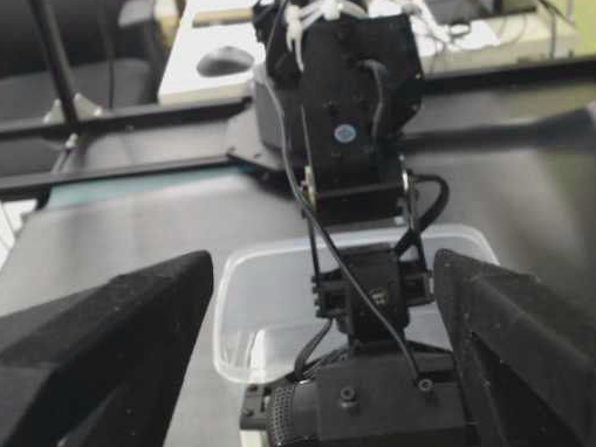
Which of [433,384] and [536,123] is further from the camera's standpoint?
[536,123]

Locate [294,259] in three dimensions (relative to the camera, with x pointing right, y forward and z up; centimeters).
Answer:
(-0.3, 57.6, -2.7)

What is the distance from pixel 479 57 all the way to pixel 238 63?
1.158ft

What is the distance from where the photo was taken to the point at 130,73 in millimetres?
1614

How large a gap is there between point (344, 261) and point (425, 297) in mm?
41

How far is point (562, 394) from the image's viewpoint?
0.293 feet

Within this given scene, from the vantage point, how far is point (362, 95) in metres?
0.419

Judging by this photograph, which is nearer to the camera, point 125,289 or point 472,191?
point 125,289

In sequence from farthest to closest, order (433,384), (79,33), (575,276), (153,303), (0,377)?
(79,33)
(575,276)
(433,384)
(153,303)
(0,377)

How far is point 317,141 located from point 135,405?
11.52 inches

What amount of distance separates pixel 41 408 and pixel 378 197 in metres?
0.328

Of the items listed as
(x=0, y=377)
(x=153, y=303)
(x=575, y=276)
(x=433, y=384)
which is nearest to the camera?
(x=0, y=377)

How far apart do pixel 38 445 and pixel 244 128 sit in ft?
2.503

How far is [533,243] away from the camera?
639mm

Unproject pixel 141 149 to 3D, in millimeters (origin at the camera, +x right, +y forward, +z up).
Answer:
(-177, 865, 84)

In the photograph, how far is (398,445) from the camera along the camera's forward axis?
0.284 m

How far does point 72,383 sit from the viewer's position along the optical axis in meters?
0.090

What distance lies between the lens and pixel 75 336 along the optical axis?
0.097 metres

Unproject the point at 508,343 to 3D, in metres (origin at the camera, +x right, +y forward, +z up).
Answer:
(0.030, 0.109, -0.017)

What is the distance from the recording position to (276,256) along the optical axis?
0.573 m

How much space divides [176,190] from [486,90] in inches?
14.92

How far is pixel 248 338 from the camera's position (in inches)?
22.17
